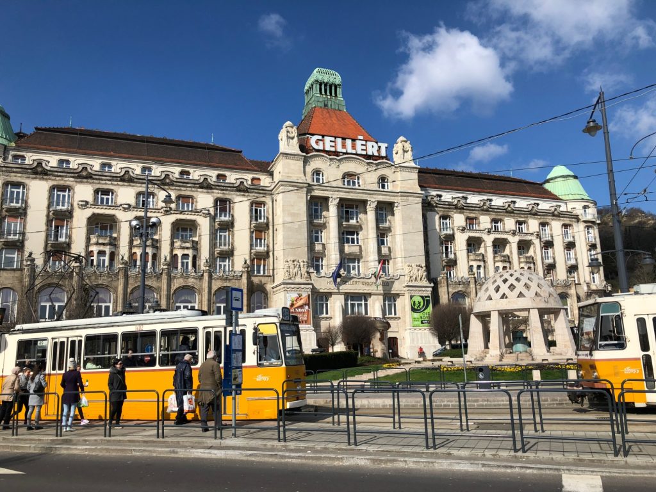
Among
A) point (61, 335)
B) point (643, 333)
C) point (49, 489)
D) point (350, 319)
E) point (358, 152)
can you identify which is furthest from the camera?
point (358, 152)

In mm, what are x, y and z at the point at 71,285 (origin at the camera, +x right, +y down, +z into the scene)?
(-23921, 3673, 49406)

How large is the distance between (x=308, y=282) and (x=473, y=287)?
21748 mm

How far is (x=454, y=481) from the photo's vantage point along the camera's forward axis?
8516 millimetres

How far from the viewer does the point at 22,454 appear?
12.4m

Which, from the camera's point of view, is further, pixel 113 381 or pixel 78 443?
pixel 113 381

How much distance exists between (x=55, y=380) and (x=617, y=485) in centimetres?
1730

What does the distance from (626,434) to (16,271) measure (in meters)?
53.8

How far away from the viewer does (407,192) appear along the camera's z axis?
209 ft

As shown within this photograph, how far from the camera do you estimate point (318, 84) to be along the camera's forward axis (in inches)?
2886

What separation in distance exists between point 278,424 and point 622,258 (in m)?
13.5

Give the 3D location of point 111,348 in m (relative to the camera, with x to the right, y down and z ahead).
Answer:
(-7.20, 3.43, 17.66)

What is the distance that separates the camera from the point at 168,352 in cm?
1689

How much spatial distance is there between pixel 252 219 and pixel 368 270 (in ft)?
47.9

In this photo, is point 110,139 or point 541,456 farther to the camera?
point 110,139

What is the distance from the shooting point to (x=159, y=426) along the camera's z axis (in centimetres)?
1364

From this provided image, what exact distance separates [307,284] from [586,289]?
40.0 metres

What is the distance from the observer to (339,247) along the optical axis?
60875 mm

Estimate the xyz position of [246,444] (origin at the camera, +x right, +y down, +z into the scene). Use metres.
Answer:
(-1.78, 4.33, 11.54)

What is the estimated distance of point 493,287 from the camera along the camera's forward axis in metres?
29.1

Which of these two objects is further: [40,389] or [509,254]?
[509,254]

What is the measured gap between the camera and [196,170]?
6206cm

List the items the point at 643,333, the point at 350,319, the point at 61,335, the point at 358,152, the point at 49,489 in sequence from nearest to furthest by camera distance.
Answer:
the point at 49,489 → the point at 643,333 → the point at 61,335 → the point at 350,319 → the point at 358,152
